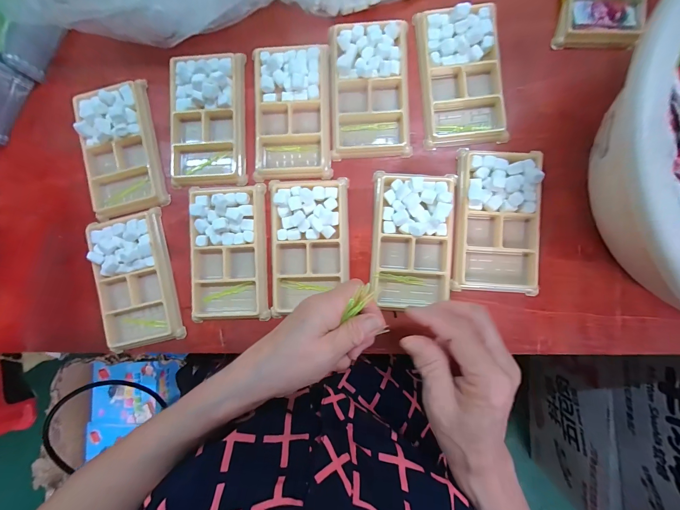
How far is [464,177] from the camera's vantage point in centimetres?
28.6

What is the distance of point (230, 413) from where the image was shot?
0.20 m

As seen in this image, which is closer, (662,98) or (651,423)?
(662,98)

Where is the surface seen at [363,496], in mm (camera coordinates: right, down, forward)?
(15, 147, 179)

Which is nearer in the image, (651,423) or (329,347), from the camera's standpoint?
(329,347)

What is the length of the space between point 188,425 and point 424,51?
1.234 feet

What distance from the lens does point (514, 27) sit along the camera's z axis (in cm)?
30.7

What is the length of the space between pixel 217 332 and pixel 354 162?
228 mm

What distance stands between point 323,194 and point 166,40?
0.700ft

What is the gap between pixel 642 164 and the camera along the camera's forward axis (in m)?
0.17

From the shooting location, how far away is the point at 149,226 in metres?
0.30

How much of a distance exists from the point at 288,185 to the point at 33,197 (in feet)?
0.91

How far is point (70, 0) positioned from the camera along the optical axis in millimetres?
260

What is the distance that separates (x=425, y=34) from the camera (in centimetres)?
28.8

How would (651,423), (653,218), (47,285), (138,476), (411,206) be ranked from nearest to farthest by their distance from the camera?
(653,218), (138,476), (411,206), (47,285), (651,423)

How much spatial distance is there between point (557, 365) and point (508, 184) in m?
0.78

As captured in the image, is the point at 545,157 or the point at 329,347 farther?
the point at 545,157

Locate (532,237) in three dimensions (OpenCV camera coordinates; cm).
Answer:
(18.5, -1.7, 28.3)

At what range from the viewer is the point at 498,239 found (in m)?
0.28

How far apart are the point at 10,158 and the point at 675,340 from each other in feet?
2.26

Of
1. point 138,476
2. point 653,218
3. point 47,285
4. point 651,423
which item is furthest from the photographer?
point 651,423

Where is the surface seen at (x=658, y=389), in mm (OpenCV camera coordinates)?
(570, 241, 527)

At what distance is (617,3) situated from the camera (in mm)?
276
